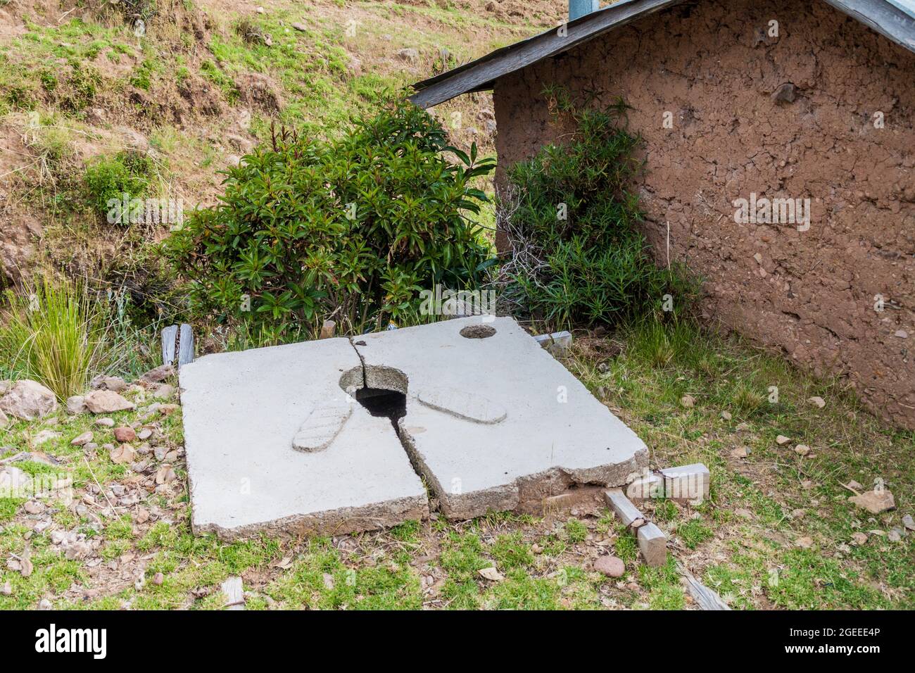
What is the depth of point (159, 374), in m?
4.66
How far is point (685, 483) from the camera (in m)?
3.48
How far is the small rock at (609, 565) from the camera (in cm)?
307.4
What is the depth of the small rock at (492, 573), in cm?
304.1
